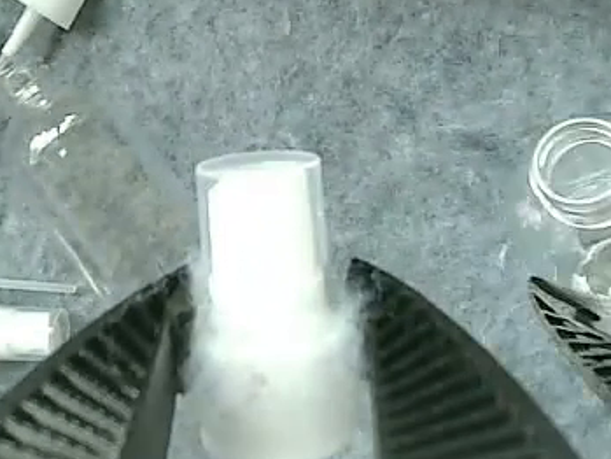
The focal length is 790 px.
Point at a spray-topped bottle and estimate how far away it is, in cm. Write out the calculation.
Position in the image: (275, 340)
Endpoints: (193, 373), (358, 373)
Apparent size = 358 - 193 = 165 px
Real size ~ 2.4 cm
Distance = focal length * real size / apparent size = 790 * 2.4 / 165 = 11.5 cm
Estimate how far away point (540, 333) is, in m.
0.247
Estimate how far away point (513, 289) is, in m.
0.247
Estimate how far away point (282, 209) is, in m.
0.115
